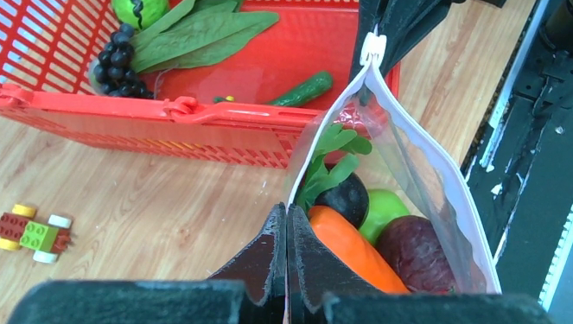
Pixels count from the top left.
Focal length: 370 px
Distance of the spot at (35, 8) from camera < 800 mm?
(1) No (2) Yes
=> 2
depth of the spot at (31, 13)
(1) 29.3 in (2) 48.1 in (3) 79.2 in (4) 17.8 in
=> 4
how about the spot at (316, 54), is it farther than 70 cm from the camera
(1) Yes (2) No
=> 2
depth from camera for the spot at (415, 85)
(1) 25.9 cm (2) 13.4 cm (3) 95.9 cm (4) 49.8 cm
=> 4
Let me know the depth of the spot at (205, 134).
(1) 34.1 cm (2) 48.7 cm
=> 1
